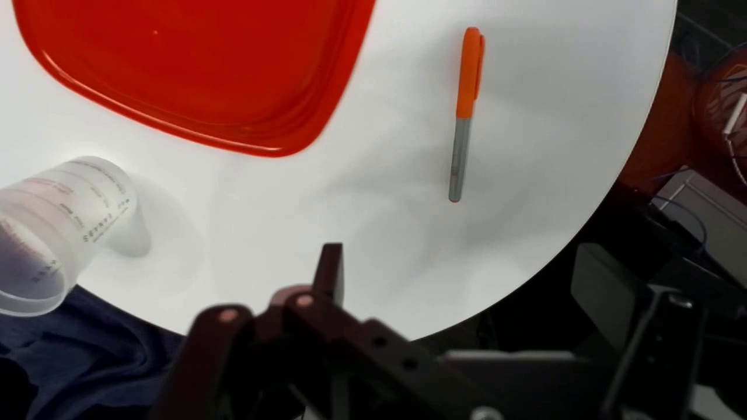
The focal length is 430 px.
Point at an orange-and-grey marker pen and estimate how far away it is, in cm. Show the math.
Pixel: (465, 111)
Opposite edges: (455, 202), (475, 27)
Apparent span = √((475 − 455)² + (202 − 27)²) = 176 px
Physical span ≈ 14.3 cm
Distance = focal length × physical span / apparent span = 430 × 14.3 / 176 = 34.9 cm
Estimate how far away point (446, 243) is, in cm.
40.5
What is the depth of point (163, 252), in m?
0.421
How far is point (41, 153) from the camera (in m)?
0.376
